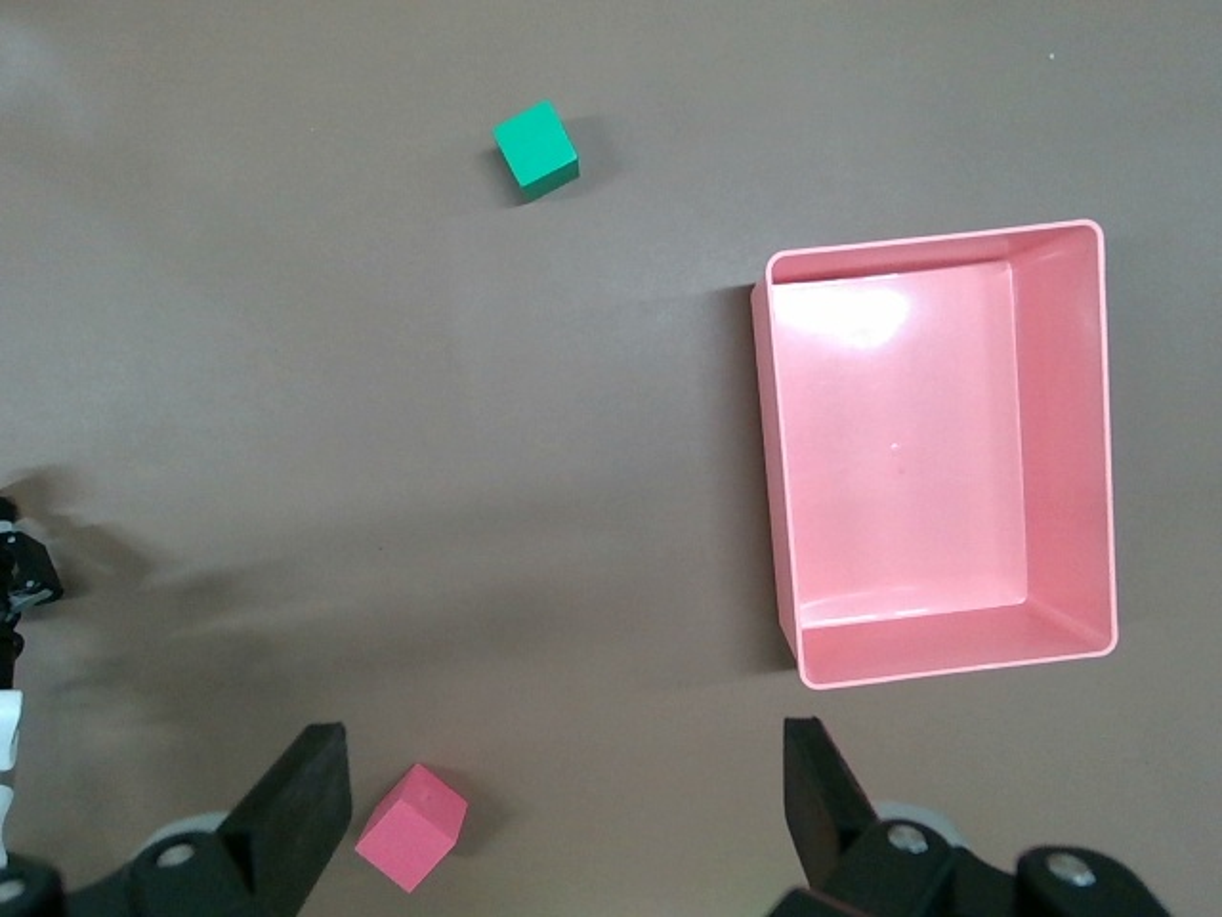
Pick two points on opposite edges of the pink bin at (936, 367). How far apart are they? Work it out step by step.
Real span ≈ 32.5 cm
Edges: (925, 238), (961, 668)
Apparent span = √((961 - 925)² + (668 - 238)²) = 432 px
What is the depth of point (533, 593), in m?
0.639
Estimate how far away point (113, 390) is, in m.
0.612
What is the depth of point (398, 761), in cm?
65.4
